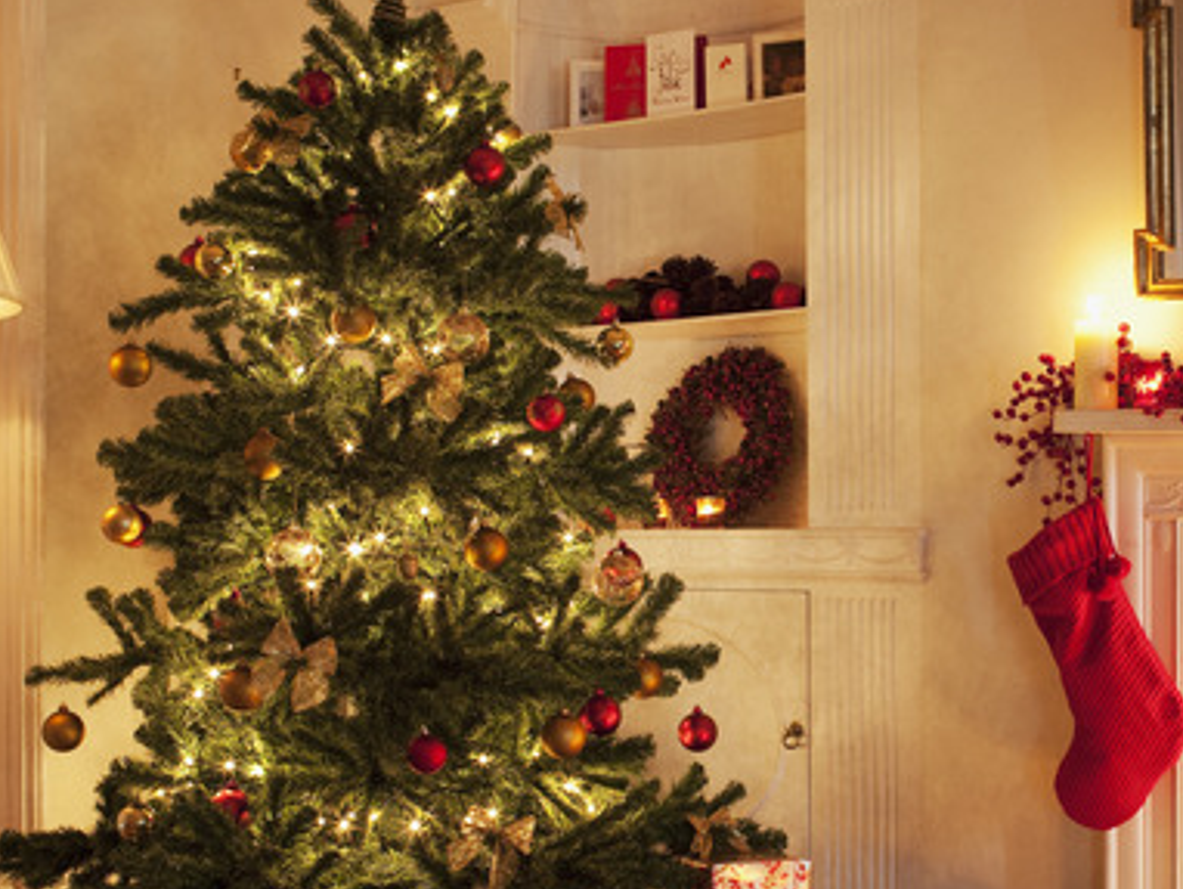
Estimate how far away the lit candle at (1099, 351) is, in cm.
409.8
